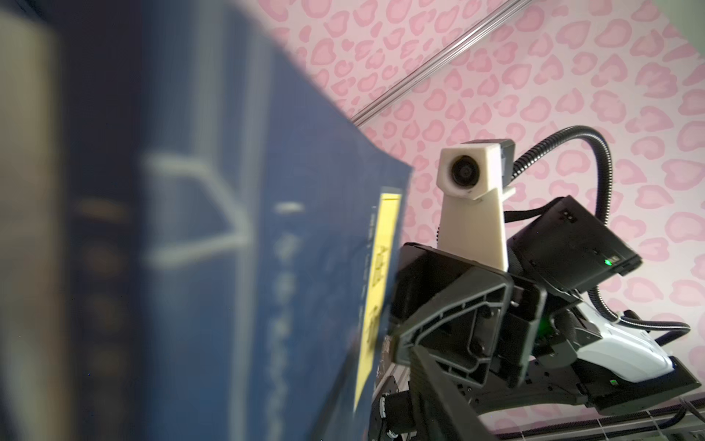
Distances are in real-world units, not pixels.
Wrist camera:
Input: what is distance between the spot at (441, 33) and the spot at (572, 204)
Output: Looks like 75.7 cm.
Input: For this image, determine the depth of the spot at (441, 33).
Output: Somewhere near 73.8 cm.
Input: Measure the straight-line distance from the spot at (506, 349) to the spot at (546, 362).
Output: Straight line: 12.4 cm.
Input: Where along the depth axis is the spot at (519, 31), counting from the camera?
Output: The spot at (519, 31) sits about 73.2 cm away.
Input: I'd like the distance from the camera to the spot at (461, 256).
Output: 17.7 cm, roughly.
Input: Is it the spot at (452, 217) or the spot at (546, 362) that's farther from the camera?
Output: The spot at (546, 362).
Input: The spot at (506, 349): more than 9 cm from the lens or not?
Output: yes
